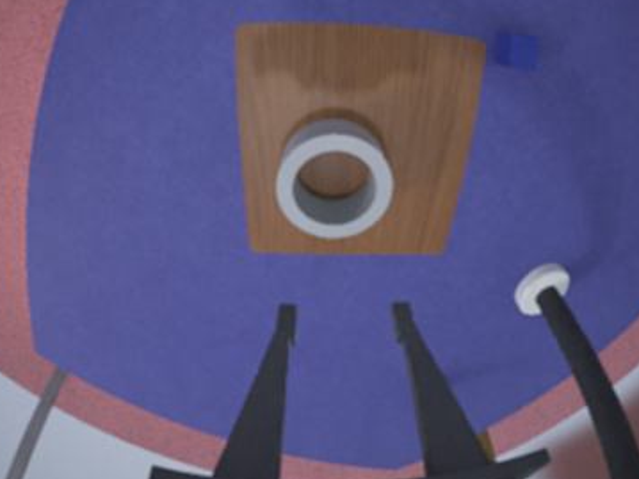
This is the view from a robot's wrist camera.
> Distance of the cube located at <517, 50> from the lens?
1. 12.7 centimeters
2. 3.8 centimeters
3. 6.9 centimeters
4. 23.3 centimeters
4
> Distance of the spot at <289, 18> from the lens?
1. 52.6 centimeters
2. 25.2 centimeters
2
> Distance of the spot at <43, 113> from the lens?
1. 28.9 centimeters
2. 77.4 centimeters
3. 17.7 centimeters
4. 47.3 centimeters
1
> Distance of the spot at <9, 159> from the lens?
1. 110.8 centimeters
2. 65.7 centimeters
1
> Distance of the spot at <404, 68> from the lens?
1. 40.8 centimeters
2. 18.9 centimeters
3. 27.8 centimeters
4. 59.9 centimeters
3
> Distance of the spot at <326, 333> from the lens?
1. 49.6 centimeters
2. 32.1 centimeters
1
